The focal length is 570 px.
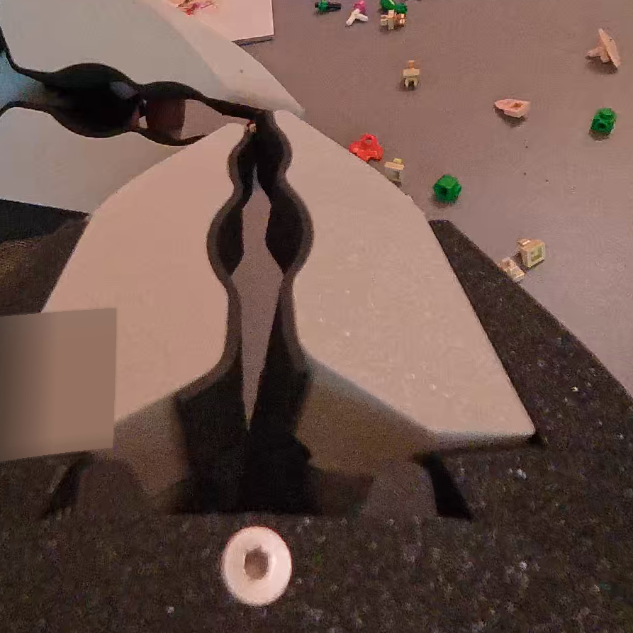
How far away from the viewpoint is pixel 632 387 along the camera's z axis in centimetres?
19.6

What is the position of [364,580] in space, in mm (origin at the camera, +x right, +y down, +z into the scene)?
(4, 21, 56)

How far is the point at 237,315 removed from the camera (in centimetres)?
8.0

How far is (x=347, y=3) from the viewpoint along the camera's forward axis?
0.318m

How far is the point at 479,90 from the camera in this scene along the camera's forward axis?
267mm

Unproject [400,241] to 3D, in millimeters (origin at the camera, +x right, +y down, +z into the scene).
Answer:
(13, -13, 92)

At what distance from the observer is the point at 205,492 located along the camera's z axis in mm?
193

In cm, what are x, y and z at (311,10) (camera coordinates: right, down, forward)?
(-0.1, -19.0, 31.9)

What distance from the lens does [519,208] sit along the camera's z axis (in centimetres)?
23.1

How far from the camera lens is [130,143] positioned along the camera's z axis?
138mm

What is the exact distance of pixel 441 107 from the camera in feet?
0.867

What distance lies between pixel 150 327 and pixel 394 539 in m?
0.038

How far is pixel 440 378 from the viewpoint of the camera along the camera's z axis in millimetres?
76
